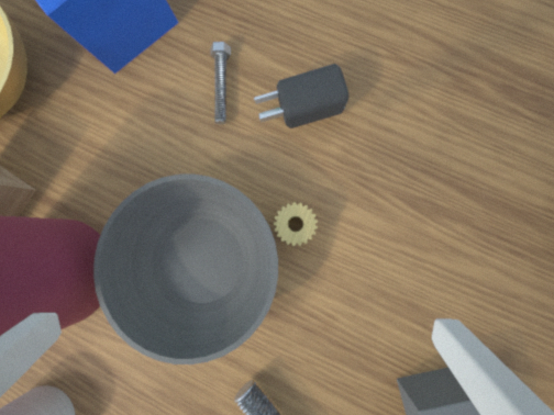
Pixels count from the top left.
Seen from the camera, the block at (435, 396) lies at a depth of 15.9cm.
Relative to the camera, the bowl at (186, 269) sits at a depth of 19.4cm.
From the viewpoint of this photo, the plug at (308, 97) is 17.3cm away.
